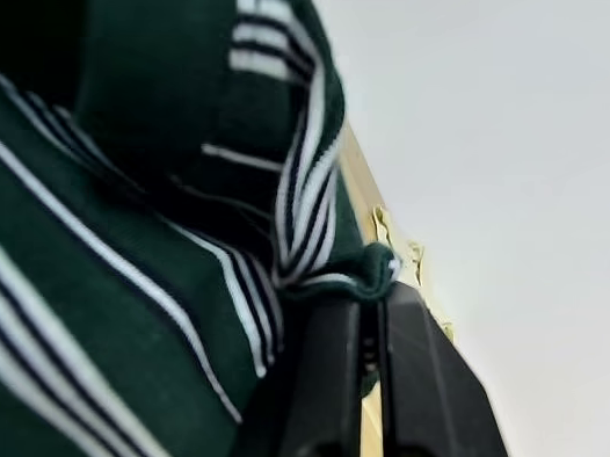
quick q: the T-shirt located at x=135, y=253 under 4 cm from the cam?
No

what is distance of point x=578, y=108 to the camera
45.4 cm

The T-shirt located at x=135, y=253 to point x=314, y=197, how far?
4.4 cm

If I'm looking through this camera, how far away is point x=318, y=124?
6.9 cm

How far is it from point x=524, y=115 over to point x=15, y=422?
57.6 cm

How far away from the viewer does point x=451, y=285 sit?
54.7 cm

